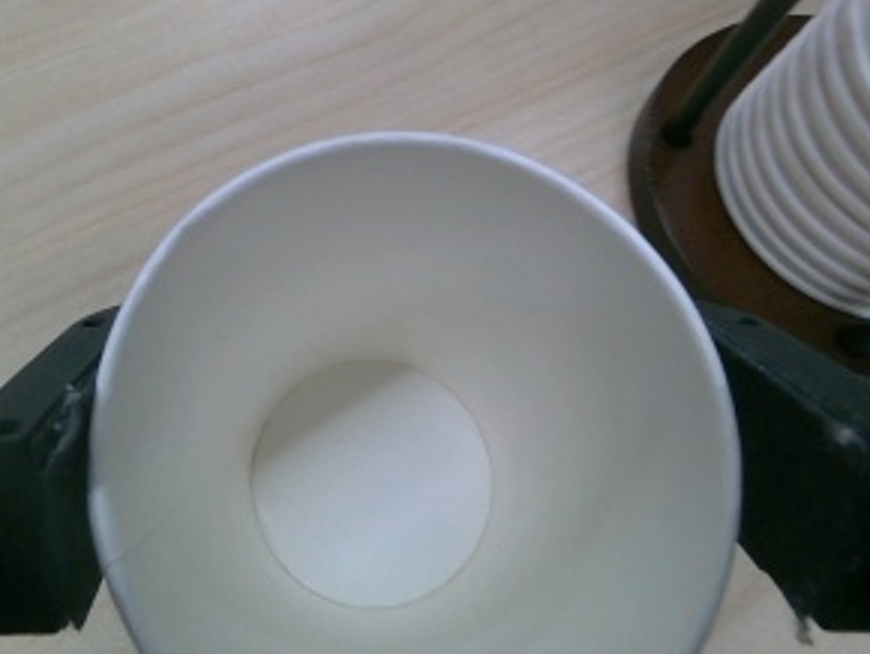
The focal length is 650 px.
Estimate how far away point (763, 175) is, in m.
0.15
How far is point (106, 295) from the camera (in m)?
0.16
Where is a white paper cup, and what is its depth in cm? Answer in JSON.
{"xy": [409, 415], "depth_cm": 14.5}
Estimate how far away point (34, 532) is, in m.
0.06
